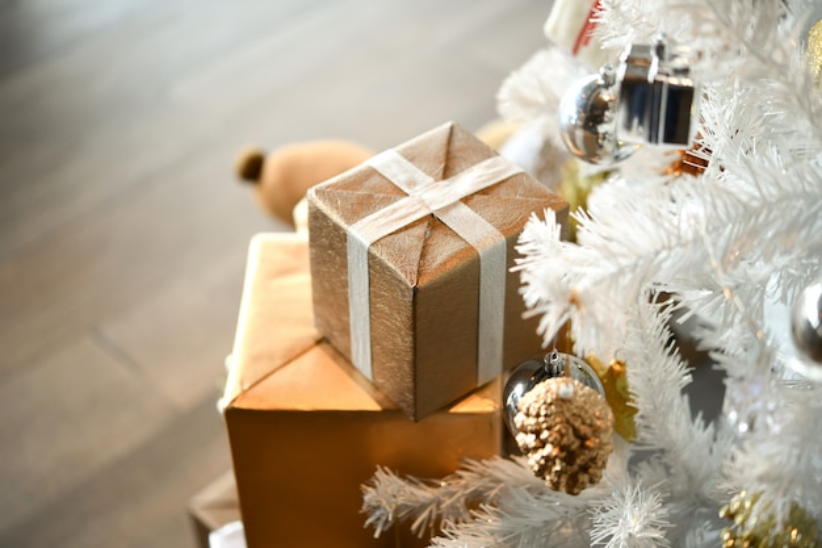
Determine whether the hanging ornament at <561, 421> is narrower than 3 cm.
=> No
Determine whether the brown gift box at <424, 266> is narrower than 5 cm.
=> No
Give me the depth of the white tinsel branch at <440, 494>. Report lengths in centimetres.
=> I'd say 92 cm.
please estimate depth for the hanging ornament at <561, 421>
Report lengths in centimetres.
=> 78 cm, roughly.
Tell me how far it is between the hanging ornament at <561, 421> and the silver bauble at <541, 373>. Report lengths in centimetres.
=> Roughly 7 cm.
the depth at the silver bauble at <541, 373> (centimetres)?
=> 85 cm or so.
